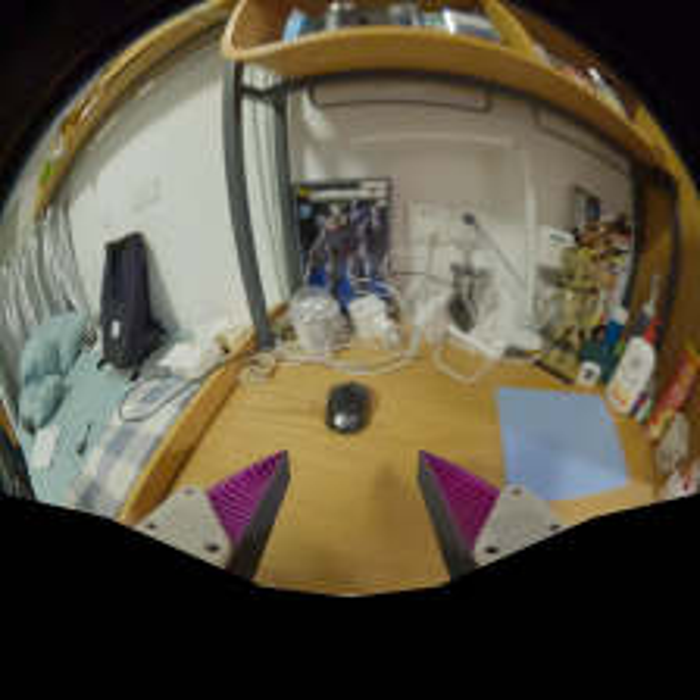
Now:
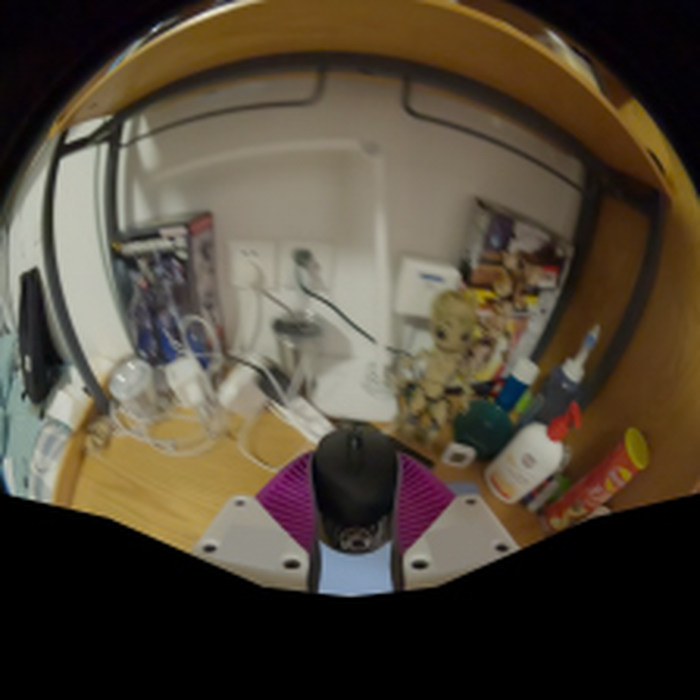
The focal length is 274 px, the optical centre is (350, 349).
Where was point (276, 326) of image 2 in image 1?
[454, 269]
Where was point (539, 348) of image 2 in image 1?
[626, 297]
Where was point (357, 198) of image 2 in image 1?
[504, 180]
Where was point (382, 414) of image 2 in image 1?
[532, 343]
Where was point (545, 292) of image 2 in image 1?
[624, 253]
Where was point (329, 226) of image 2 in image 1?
[487, 198]
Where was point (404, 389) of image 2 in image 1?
[548, 321]
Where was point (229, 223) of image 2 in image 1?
[409, 188]
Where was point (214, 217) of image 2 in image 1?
[394, 182]
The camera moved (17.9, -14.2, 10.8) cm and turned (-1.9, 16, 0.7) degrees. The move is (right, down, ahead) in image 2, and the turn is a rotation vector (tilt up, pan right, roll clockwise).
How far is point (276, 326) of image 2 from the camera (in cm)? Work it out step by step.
Same point in image 1: (454, 269)
Lens distortion: too large to triangulate
Depth ≈ 42.6 cm
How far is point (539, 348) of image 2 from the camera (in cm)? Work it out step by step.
Same point in image 1: (626, 297)
Lens distortion: too large to triangulate
Depth ≈ 47.1 cm
